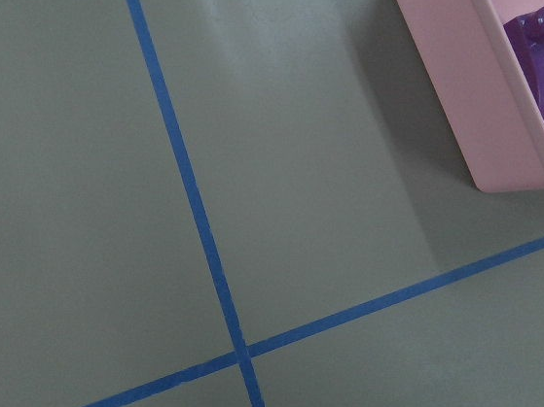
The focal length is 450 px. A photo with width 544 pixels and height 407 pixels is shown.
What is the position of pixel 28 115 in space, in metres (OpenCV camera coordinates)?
(-0.186, -0.068, 0.342)

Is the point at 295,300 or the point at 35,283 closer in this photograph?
the point at 35,283

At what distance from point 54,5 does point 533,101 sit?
0.367 metres

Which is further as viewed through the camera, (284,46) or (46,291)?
(284,46)

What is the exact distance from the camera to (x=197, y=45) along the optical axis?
1.236ft

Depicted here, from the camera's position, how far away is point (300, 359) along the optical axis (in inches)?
14.37

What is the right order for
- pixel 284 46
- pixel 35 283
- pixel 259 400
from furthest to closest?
pixel 284 46, pixel 259 400, pixel 35 283

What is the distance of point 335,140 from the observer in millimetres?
393

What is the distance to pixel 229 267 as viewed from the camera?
362mm

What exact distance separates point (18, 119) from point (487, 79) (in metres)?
0.356

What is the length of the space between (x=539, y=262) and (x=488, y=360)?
0.103 meters

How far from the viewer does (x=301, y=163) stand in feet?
1.260

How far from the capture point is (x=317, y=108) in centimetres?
39.3

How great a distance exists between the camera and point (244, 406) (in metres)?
0.352

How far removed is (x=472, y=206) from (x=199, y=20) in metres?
0.290

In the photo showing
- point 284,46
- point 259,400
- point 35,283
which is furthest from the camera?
point 284,46

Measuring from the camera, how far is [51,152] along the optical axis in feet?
1.124

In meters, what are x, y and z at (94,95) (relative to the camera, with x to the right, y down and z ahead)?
(-0.140, -0.085, 0.354)

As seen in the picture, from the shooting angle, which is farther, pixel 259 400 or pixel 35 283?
pixel 259 400

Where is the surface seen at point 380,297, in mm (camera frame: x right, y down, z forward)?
(91, 80, 385)

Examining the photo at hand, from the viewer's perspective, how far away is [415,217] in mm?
400

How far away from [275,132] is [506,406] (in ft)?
1.027

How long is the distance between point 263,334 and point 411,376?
13.3cm
